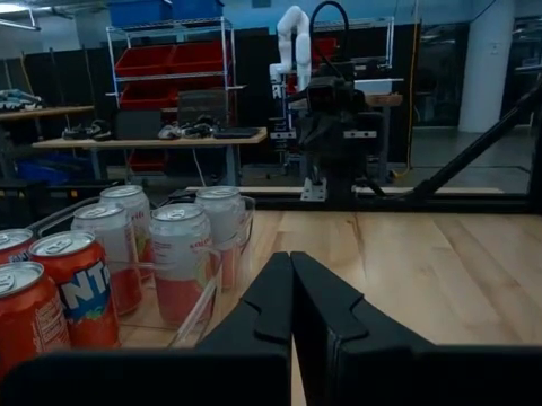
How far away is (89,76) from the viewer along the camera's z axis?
4.053m

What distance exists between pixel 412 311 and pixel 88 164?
3.412 metres

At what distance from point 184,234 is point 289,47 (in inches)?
112.35

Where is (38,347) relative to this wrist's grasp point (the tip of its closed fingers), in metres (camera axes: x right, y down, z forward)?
(-0.170, 0.084, 0.140)

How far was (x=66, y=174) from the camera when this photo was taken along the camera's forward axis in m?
3.131

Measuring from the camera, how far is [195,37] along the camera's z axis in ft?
12.049

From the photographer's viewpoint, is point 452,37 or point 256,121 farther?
point 452,37

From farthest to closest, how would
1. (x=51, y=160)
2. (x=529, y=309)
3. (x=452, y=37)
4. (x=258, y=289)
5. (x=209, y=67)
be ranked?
(x=452, y=37) > (x=209, y=67) > (x=51, y=160) > (x=529, y=309) > (x=258, y=289)

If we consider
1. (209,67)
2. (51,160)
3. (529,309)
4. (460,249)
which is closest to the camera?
(529,309)

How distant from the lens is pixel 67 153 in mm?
3298

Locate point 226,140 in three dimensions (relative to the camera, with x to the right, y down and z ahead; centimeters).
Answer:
(-31.9, -44.1, 256.9)

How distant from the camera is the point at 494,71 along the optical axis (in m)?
4.492

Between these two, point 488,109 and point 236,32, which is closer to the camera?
point 236,32

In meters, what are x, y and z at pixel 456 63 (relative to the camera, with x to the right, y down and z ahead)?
(2.247, -1.693, 4.544)

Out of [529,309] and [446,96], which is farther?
[446,96]

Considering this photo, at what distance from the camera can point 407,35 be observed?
12.661 ft

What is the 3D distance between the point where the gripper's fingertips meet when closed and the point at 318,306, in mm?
38

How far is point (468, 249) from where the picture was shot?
565mm

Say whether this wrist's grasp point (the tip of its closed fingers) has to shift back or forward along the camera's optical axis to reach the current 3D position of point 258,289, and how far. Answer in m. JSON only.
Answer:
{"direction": "back", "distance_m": 0.031}

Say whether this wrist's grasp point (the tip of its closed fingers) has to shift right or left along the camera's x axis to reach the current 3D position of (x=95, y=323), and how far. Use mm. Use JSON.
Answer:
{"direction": "left", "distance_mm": 162}

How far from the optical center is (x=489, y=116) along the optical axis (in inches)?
182.61

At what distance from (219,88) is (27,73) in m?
2.573

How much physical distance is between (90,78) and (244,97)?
6.141 ft

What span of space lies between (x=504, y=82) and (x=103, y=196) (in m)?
5.259

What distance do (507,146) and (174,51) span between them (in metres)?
3.677

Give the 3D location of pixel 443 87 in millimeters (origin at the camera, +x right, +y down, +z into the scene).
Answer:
(2128, -1437, 4641)

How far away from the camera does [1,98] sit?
3.516 m
